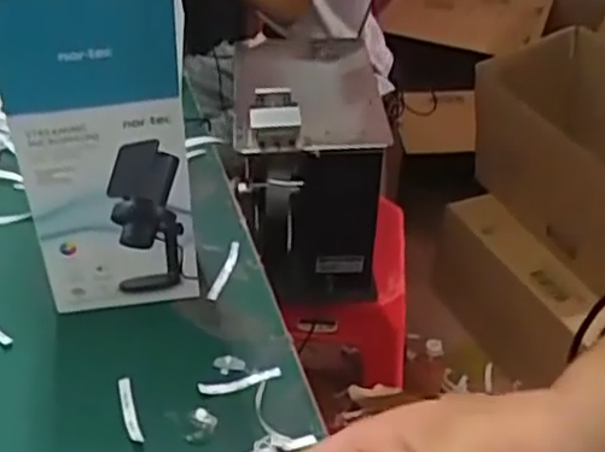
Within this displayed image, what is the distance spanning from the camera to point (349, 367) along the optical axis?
1.749 metres

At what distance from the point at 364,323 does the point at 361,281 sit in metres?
0.087

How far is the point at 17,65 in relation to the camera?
0.617 metres

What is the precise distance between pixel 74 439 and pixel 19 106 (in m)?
0.291

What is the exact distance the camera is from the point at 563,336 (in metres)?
1.796

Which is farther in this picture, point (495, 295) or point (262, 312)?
point (495, 295)

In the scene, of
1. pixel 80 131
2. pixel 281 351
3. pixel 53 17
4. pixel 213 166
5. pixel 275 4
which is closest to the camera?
pixel 53 17

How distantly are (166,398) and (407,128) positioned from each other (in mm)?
1340

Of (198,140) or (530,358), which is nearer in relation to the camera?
(198,140)

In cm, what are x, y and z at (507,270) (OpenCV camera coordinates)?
(44.9, 10.2, 174.7)

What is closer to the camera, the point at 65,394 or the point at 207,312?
the point at 65,394

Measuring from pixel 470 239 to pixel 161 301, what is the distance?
1.065 metres

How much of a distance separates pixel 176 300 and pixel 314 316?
46.7cm

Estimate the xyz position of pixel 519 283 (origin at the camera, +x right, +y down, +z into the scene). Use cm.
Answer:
(47.7, 13.1, 174.9)

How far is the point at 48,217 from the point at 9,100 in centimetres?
12.6

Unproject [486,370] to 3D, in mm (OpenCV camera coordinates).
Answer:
(416, 331, 1775)

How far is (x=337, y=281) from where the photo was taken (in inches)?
47.69

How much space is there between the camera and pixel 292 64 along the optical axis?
4.623 feet

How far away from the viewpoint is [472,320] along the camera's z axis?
5.806 ft

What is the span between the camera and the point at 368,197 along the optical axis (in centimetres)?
111.2

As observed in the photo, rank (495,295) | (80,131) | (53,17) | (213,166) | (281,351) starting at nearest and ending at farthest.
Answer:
(53,17)
(80,131)
(281,351)
(213,166)
(495,295)

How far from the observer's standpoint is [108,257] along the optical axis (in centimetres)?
76.5

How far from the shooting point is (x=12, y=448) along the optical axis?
2.137 ft
